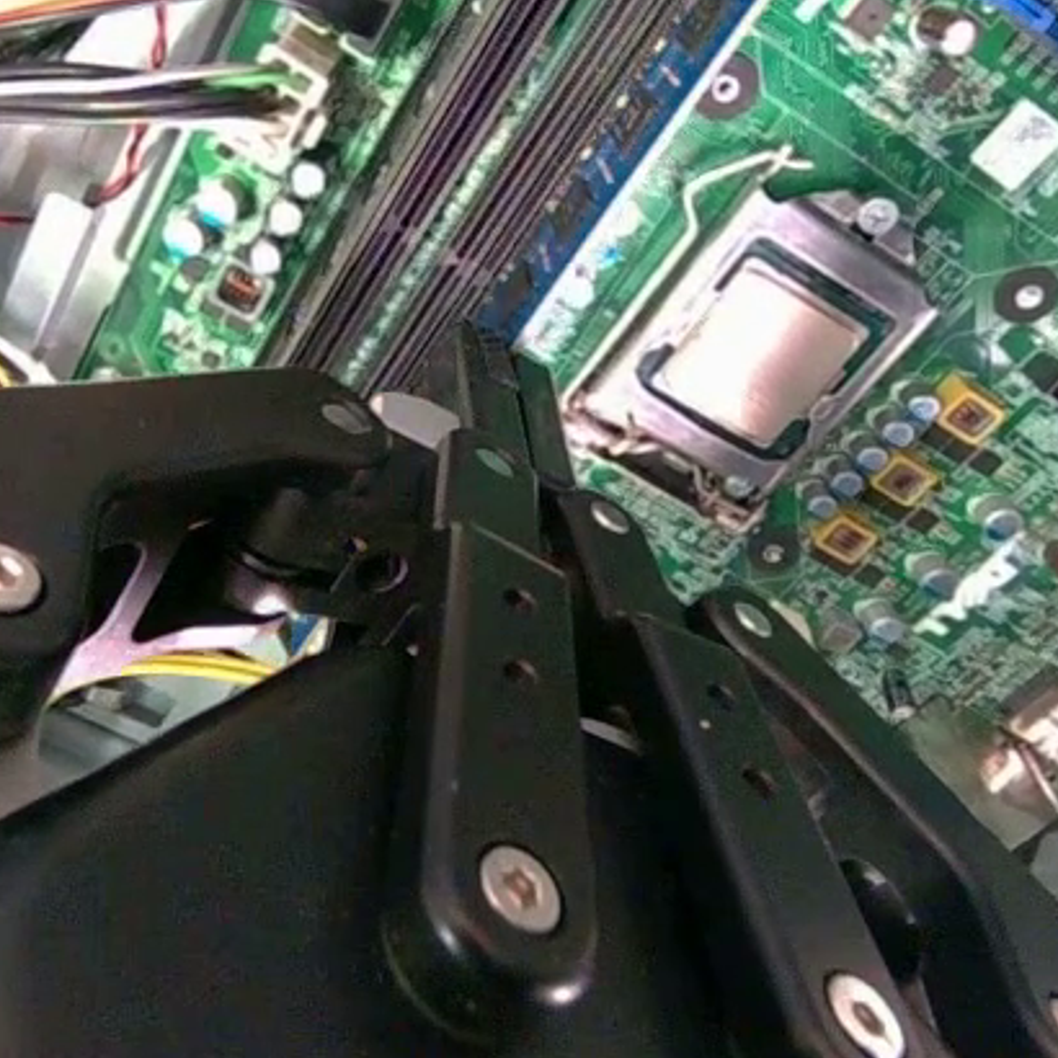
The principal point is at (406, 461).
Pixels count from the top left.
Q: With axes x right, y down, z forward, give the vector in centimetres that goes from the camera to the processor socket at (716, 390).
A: (6.4, -1.5, 21.0)
